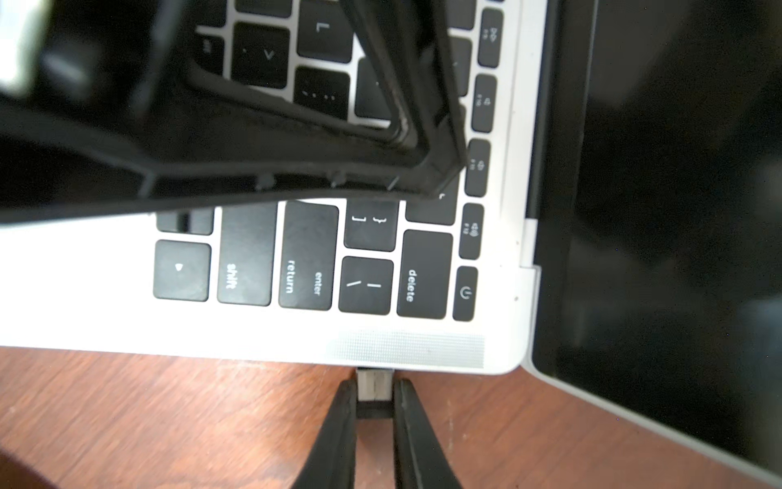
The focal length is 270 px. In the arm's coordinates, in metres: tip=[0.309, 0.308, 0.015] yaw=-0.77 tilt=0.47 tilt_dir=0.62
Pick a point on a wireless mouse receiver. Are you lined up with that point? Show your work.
Wireless mouse receiver: at (375, 381)
Going straight down, the gripper lands at: (383, 398)
Error right in the picture ≈ -0.002 m
Error up in the picture ≈ 0.006 m
Picture right, in the arm's axes = (cos(yaw), sin(yaw)) = (cos(-0.77), sin(-0.77)) = (0.718, -0.696)
Picture up, in the arm's axes = (-sin(yaw), cos(yaw)) = (0.696, 0.718)
Move = error right * picture right + error up * picture up = -0.002 * (0.718, -0.696) + 0.006 * (0.696, 0.718) = (0.003, 0.006) m
Goal = tip + move = (0.309, 0.308) + (0.003, 0.006) = (0.312, 0.314) m
Distance to move = sqrt(0.003^2 + 0.006^2) = 0.007 m
Lined up (within 0.02 m)? 0.007 < 0.02, so yes
